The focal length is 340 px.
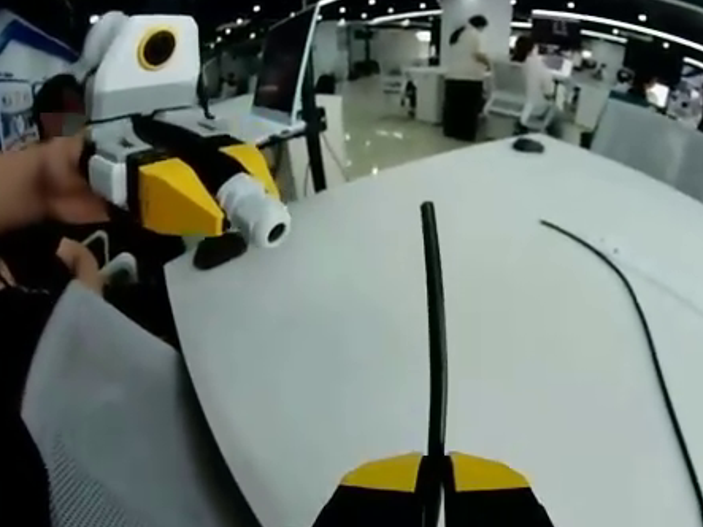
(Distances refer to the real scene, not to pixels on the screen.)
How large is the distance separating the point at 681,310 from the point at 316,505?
52.1 centimetres

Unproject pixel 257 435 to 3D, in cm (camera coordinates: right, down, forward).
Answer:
(-9.5, 15.5, 27.7)

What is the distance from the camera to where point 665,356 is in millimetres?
252

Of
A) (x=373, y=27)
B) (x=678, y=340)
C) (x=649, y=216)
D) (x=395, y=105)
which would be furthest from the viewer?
(x=373, y=27)

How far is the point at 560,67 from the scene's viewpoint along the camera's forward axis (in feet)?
8.33

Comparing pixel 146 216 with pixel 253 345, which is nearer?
pixel 146 216

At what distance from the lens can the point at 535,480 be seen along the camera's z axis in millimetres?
198

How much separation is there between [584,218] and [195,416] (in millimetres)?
687

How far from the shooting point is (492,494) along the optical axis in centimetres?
6.4

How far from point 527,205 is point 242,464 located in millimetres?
608

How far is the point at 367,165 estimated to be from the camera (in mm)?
2900

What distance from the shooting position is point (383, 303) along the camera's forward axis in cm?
39.8

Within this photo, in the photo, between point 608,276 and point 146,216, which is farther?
point 608,276

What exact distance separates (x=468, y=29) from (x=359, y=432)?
3.58m

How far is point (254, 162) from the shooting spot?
0.15m

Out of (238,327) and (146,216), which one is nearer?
(146,216)

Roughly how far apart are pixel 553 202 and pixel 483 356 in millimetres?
429

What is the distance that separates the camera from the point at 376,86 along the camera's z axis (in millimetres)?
4717

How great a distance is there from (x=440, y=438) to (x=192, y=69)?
0.25m

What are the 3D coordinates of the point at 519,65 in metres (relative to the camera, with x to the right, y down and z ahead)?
(1.374, -1.824, 2.348)

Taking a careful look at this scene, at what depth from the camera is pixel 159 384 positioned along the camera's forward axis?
31.7cm

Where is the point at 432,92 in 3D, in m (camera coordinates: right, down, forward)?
(0.855, -2.043, 3.535)

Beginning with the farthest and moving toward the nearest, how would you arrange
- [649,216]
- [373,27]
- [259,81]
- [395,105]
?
1. [373,27]
2. [395,105]
3. [259,81]
4. [649,216]
